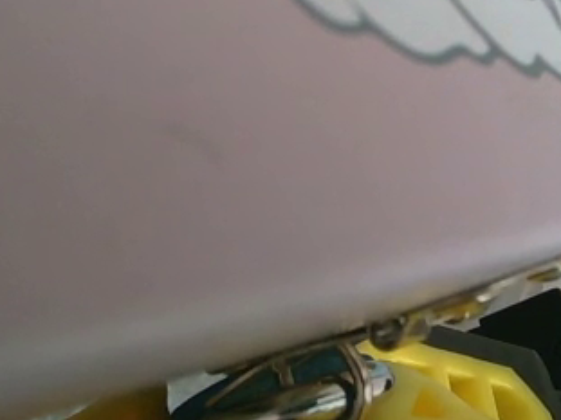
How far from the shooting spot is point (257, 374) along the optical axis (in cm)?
7.6

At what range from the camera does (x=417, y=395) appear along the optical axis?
0.086 m

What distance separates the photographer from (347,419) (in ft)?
0.257

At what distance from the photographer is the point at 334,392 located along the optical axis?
0.075 meters

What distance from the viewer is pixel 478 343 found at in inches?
6.12

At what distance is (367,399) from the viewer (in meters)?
0.077
